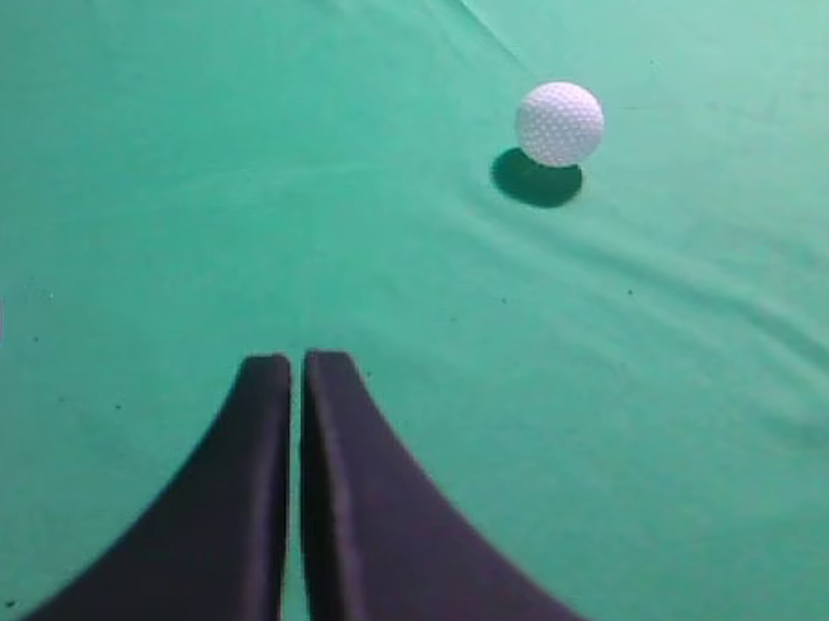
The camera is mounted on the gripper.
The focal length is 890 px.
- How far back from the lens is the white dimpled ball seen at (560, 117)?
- 0.401 meters.
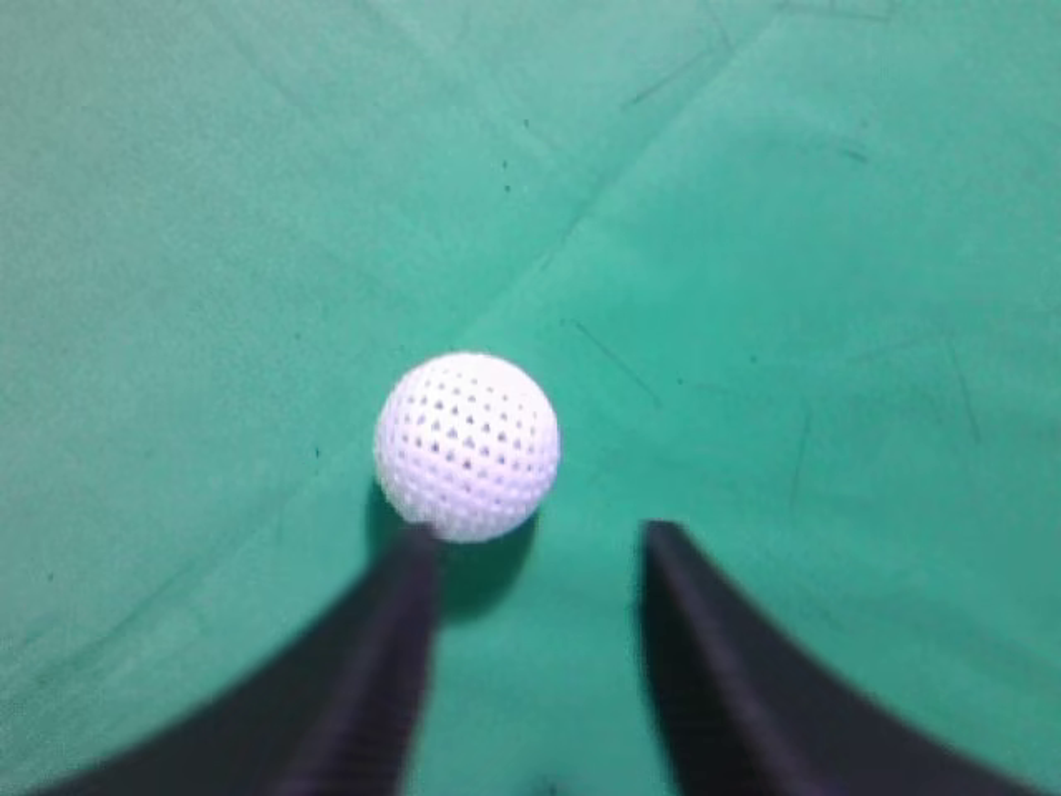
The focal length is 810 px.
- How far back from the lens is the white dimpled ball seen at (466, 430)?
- 0.154 meters.
